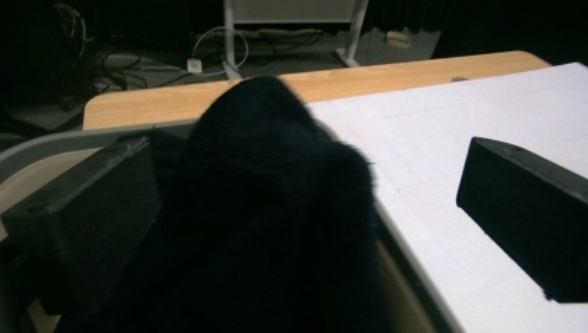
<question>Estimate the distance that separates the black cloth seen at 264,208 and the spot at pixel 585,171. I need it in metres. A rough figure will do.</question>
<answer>approx. 0.43 metres</answer>
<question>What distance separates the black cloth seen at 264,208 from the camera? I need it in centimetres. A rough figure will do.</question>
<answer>approx. 9 centimetres</answer>
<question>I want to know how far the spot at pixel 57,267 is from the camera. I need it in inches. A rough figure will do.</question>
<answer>approx. 2 inches</answer>
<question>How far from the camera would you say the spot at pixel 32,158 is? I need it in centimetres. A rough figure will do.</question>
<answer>approx. 17 centimetres</answer>
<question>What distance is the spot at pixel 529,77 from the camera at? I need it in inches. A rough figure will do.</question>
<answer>approx. 20 inches</answer>
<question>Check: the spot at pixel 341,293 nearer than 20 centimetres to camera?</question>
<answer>yes</answer>
